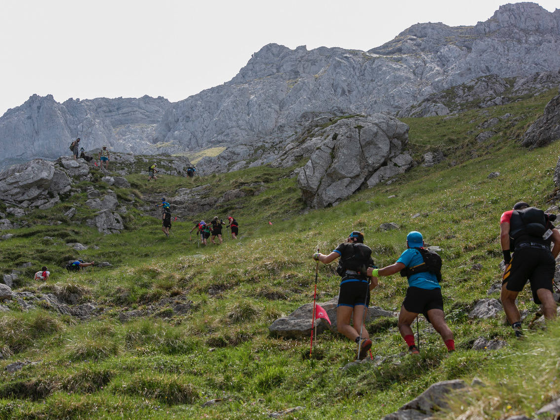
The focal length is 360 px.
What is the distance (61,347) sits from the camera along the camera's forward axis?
11012 millimetres

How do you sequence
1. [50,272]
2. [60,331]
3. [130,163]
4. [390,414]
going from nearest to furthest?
[390,414], [60,331], [50,272], [130,163]

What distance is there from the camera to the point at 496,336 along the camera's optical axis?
7390 millimetres

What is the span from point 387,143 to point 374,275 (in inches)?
1173

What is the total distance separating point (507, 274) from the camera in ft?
25.9

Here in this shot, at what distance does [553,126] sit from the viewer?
2804 centimetres

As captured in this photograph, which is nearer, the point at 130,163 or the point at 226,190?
the point at 226,190

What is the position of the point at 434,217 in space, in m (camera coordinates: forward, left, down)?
(20.65, -8.65, 0.42)

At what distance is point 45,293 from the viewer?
15.8 metres

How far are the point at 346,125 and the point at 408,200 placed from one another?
2766 cm

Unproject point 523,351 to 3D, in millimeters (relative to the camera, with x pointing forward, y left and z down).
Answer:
(5392, -3545, 2066)

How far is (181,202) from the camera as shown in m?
42.5

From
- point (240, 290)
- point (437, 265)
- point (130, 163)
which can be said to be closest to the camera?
point (437, 265)

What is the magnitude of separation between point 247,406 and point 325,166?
95.4 feet

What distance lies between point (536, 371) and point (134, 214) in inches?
1424

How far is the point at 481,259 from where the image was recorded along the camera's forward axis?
13.8 meters

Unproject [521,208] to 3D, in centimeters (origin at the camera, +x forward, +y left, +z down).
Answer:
(829, -541, -4)

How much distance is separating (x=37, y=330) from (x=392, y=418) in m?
12.0

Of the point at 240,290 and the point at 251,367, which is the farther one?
the point at 240,290

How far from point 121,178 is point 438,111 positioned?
68.2m

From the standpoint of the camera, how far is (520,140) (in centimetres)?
3108

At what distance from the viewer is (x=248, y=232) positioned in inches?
1188

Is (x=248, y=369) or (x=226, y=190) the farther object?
(x=226, y=190)
